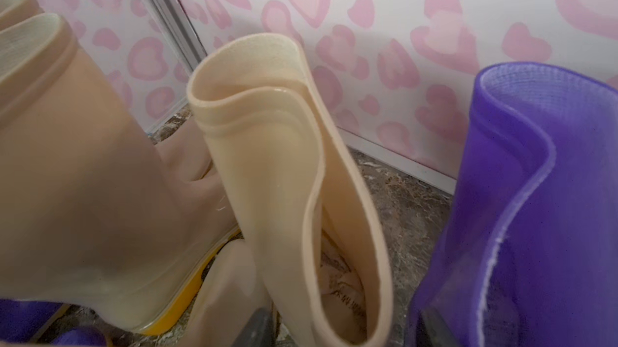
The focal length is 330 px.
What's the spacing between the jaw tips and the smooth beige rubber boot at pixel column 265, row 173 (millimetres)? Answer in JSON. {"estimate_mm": 88}
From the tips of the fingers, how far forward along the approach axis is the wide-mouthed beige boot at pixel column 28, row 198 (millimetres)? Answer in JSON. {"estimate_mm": 95}
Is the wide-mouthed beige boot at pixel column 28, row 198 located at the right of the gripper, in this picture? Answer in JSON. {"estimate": false}
